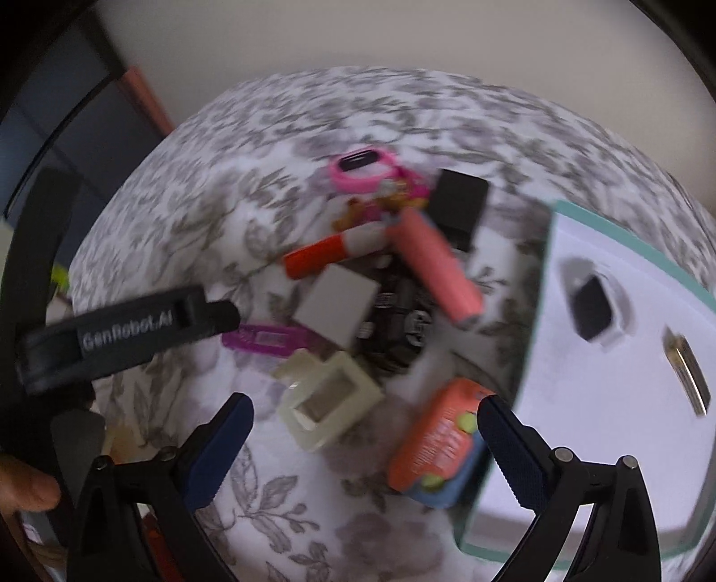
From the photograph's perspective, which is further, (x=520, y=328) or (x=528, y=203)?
(x=528, y=203)

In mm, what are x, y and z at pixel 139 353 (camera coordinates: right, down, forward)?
(-74, 13, 69)

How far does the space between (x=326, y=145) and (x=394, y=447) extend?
0.953 ft

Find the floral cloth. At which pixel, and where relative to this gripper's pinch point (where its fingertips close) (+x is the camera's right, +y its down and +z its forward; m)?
(269,493), offset (-0.062, 0.079, 0.016)

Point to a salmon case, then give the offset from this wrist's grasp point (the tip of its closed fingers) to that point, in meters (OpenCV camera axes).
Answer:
[436,264], offset (0.037, -0.063, 0.007)

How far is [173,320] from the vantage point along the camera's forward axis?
0.261 feet

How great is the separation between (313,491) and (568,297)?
0.690ft

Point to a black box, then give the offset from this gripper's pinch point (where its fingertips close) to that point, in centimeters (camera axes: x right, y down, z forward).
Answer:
[461,199], offset (6.6, -11.5, 3.8)

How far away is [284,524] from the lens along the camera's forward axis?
0.14m

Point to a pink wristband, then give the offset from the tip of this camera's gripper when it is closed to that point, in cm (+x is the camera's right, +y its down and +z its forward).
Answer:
(360,176), offset (-0.3, -16.4, 10.0)

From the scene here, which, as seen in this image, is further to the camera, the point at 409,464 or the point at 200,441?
the point at 409,464

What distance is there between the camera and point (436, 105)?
0.862 feet

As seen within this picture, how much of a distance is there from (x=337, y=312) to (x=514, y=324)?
11.2cm

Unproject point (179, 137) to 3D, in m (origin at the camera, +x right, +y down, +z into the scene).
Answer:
(-0.421, -0.409, 0.426)

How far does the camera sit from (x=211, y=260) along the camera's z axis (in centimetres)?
22.9

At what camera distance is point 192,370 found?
189mm

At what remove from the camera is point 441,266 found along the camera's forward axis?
0.14 m

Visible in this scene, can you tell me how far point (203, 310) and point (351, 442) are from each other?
0.365ft

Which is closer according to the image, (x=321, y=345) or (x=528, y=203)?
(x=321, y=345)

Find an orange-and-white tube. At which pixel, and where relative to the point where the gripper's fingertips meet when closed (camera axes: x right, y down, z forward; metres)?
(334, 251), offset (-0.019, -0.077, 0.039)

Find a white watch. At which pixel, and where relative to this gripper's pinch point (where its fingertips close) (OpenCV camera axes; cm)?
[595,307], offset (13.9, -4.2, -0.7)

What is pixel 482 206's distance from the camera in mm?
164

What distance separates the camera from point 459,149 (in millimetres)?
221
